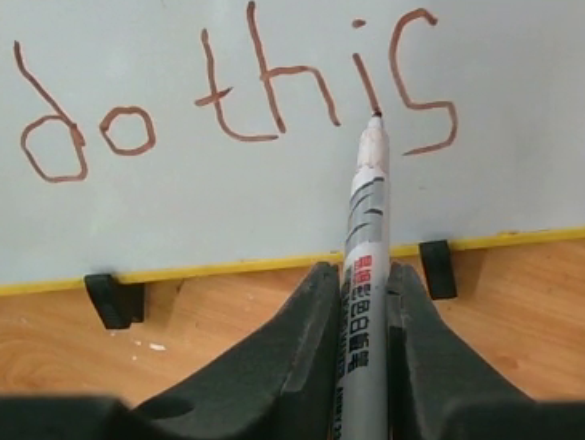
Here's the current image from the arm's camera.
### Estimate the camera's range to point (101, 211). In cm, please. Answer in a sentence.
The depth at point (101, 211) is 32.1cm.

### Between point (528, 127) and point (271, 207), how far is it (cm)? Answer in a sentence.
Point (271, 207) and point (528, 127) are 11.4cm apart.

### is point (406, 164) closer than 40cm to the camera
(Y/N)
Y

